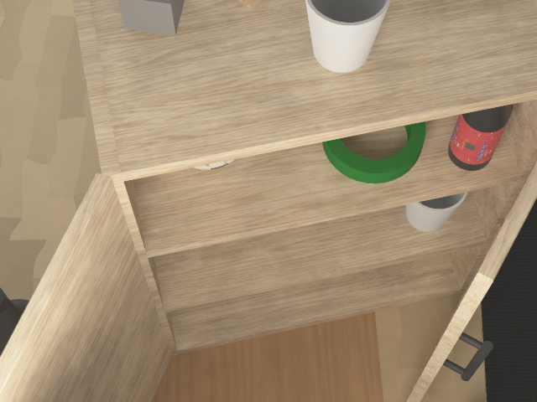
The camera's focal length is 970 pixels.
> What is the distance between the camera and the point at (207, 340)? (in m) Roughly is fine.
1.3
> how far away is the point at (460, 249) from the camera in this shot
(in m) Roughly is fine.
1.2
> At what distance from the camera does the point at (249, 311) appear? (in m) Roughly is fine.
1.3
